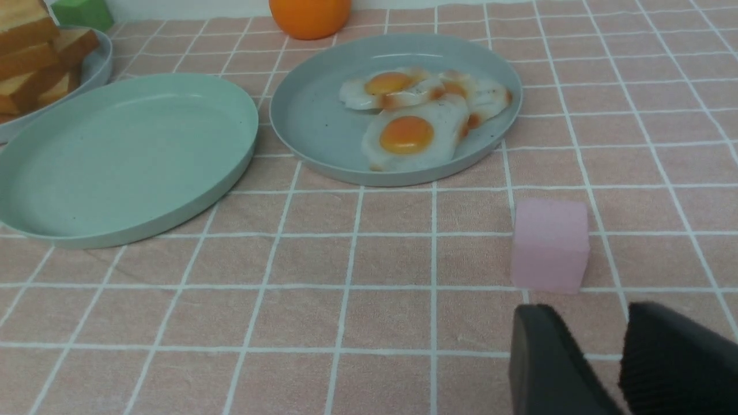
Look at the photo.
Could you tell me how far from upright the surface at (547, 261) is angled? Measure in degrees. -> 2°
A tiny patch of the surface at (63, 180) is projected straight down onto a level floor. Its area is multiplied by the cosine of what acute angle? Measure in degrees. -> 1°
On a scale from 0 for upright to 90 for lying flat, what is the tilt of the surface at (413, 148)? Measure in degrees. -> 75°
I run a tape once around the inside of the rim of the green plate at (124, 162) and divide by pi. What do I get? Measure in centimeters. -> 18 cm
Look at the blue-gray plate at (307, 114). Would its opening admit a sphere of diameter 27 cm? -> No
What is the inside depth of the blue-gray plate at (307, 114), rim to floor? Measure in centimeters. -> 2 cm
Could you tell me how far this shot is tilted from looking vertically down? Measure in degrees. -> 46°
